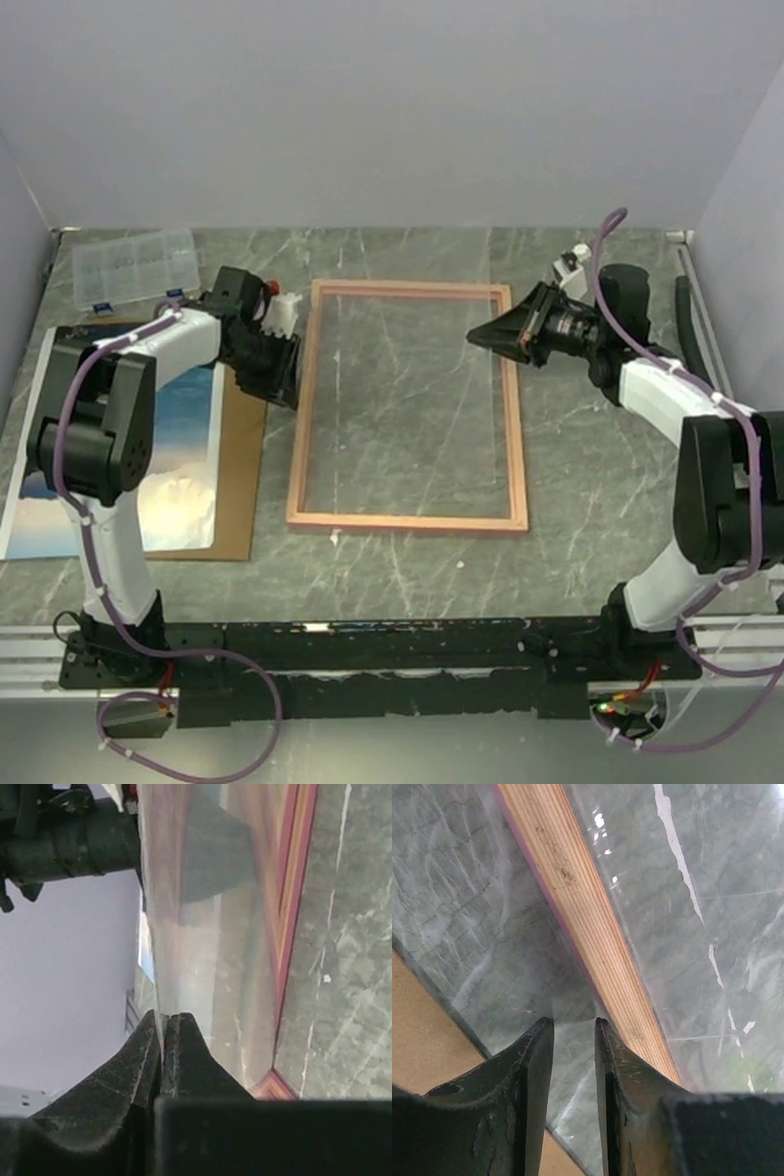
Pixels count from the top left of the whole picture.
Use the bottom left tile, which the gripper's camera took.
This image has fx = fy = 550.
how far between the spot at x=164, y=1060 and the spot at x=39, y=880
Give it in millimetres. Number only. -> 350
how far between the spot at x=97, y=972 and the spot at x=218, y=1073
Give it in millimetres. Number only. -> 821
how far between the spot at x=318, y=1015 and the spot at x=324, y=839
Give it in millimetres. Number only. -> 125
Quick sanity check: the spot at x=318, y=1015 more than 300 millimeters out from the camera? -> Yes.
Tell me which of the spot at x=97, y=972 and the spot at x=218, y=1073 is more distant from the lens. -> spot at x=97, y=972
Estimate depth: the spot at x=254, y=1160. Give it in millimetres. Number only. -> 32
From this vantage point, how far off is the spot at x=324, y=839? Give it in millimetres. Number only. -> 376
